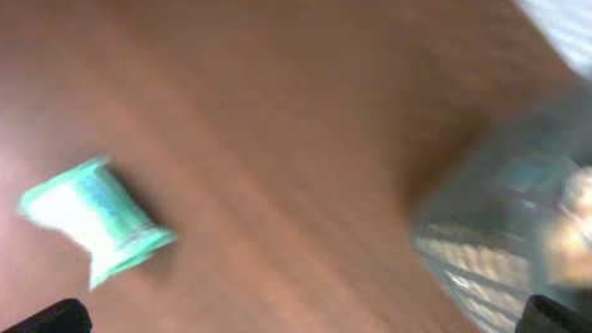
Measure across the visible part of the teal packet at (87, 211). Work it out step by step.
Physical span ≈ 11.3 cm
Edge pixels: (56, 176), (135, 265)
Apparent span = sqrt((135 - 56)^2 + (265 - 176)^2) = 119 px
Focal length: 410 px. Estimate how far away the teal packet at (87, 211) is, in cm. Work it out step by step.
Distance from the camera = focal length * physical span / apparent span = 410 * 11.3 / 119 = 38.9 cm
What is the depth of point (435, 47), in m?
0.513
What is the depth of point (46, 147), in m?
0.415
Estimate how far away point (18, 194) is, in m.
0.406
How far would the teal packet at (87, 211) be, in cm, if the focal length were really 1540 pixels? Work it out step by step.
Distance from the camera = focal length * physical span / apparent span = 1540 * 11.3 / 119 = 146.2 cm
